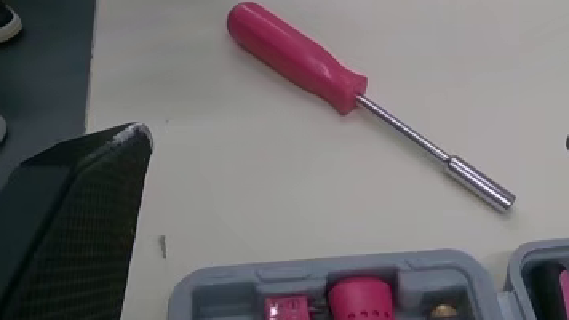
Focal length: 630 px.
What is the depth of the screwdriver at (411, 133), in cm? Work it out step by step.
Physical span ≈ 17.1 cm
Edge pixels: (230, 13), (514, 202)
Span in the image = √((514 − 230)² + (202 − 13)²) = 341 px
Distance from the camera = focal length × physical span ÷ span in the image = 630 × 17.1 ÷ 341 = 31.6 cm
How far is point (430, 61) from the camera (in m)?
0.339
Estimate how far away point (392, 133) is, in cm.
30.5
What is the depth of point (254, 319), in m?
0.234
